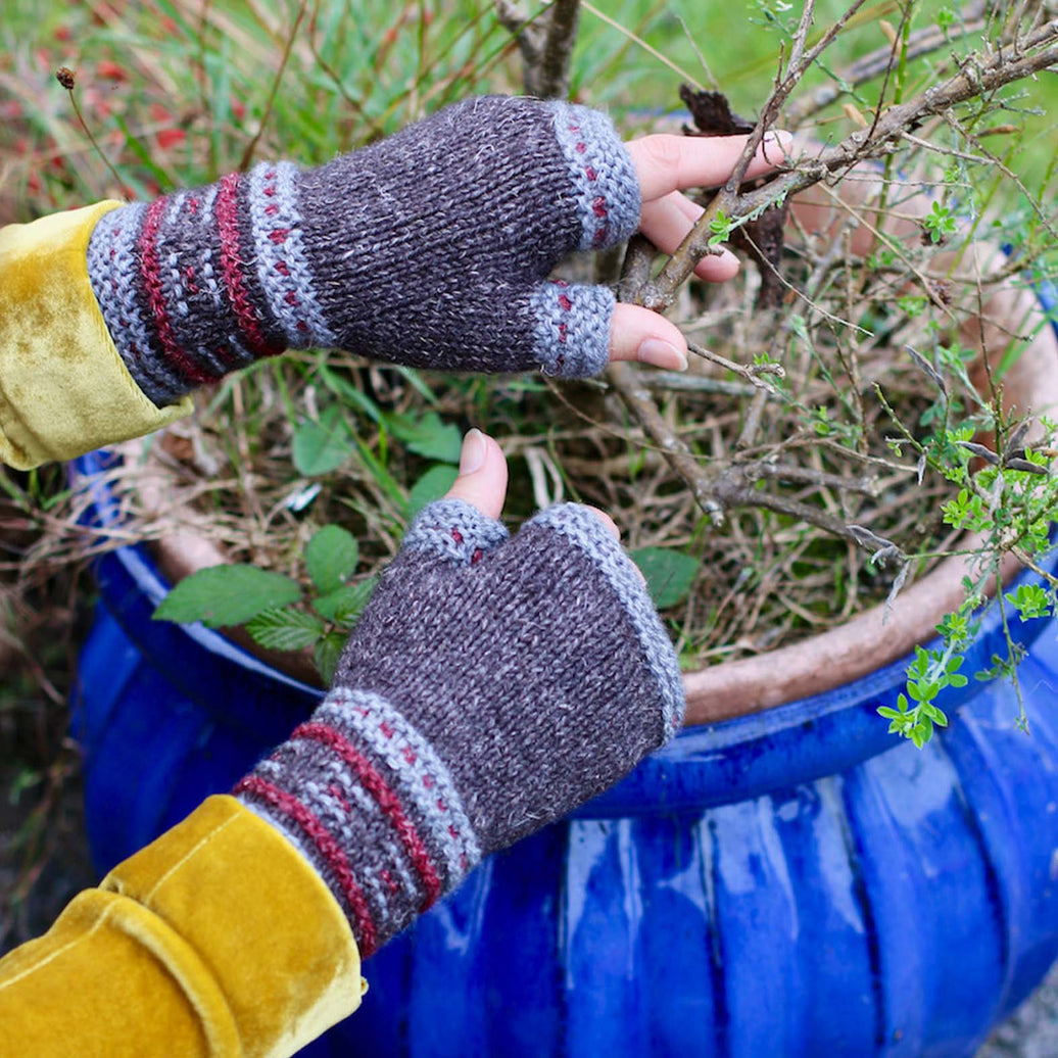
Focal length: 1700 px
how long the knitted fingerless mitt at (380, 253) is (centimeters)?
=> I'd guess 18.6 cm.
So how far away from us is the small green plant at (283, 598) in this picture (centimeters)?
=> 62.9 cm or so.
What is the real-world size of the green leaf at (227, 595) at its longest (centimeters)?
=> Roughly 5.3 cm at its longest.
What's the distance between the knitted fingerless mitt at (380, 253) and the green leaf at (227, 595) (centimeters)?
=> Around 14.3 cm.
